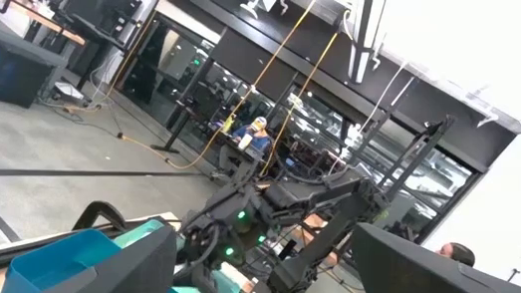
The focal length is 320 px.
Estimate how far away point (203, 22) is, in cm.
447.0
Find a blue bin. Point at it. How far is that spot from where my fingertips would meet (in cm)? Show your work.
Where the fingertips would meet: at (263, 239), depth ≈ 11.0 cm
Blue bin: at (38, 269), depth ≈ 47.8 cm
Forward = object depth - fingertip depth = 47.8 - 11.0 = 36.8 cm
Right of the fingertips ≈ -30.2 cm
Down from the fingertips ≈ 11.1 cm
Straight-line distance = √(forward² + right² + down²) = √(36.8² + (-30.2)² + 11.1²) = 48.9 cm
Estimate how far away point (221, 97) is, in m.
4.189
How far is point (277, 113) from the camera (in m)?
4.248
